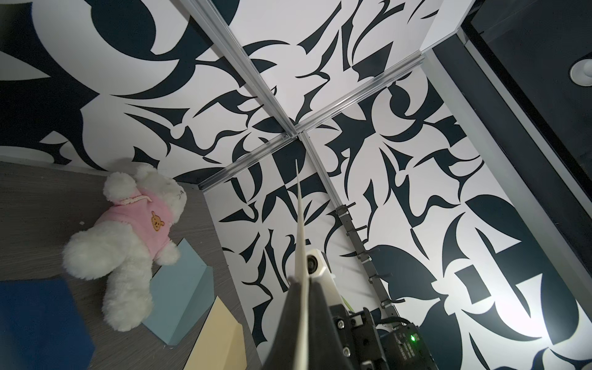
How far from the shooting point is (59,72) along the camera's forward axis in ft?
0.980

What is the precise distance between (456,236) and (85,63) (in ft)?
3.094

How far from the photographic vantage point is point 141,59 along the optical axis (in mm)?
336

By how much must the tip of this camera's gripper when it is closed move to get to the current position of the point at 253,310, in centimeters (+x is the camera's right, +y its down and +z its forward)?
(-17.7, 40.5, 66.0)

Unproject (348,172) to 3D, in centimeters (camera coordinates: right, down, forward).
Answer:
(17.3, -1.9, 75.4)

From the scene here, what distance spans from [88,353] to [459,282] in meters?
0.869

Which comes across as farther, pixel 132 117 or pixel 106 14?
pixel 132 117

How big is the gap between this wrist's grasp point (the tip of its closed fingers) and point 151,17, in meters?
0.395

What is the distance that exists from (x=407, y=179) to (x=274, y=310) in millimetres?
638

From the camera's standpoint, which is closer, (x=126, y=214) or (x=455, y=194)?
(x=126, y=214)

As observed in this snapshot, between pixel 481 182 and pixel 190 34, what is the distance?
855mm

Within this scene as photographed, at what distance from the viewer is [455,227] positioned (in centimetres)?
66.0

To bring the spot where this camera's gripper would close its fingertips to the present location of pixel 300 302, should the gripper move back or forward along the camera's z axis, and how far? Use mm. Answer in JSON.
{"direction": "back", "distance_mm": 18}

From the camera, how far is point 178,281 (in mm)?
522

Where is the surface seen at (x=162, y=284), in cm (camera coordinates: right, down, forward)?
(-32.4, 23.3, 48.0)

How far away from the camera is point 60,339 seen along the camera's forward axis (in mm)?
295

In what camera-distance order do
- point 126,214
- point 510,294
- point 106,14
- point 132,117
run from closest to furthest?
point 106,14 → point 126,214 → point 132,117 → point 510,294

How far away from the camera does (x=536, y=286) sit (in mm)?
597

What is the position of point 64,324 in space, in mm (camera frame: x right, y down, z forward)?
(-350, 203, 305)

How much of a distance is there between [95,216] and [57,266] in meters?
0.107

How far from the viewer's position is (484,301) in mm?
619

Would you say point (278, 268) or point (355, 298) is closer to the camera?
point (355, 298)

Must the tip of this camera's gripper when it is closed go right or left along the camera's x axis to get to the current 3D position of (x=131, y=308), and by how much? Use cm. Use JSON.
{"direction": "left", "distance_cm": 27.9}

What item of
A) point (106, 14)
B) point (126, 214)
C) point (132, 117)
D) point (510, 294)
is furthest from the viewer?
point (510, 294)

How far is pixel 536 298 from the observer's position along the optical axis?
59.4 centimetres

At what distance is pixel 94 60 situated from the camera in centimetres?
30.6

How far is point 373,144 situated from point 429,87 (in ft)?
0.890
